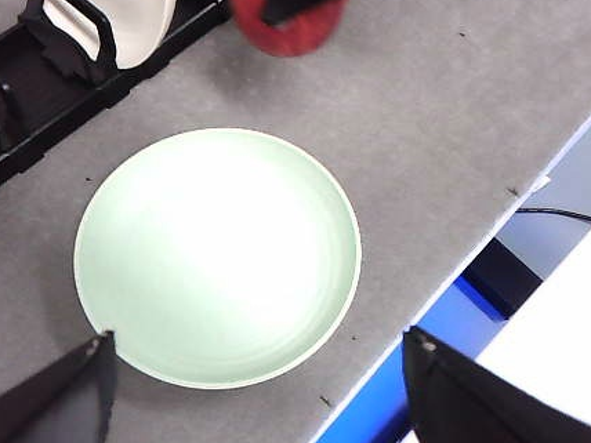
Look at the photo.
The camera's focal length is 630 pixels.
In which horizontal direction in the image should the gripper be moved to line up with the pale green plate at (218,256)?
left
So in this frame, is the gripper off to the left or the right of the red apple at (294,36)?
left
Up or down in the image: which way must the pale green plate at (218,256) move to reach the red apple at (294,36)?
up
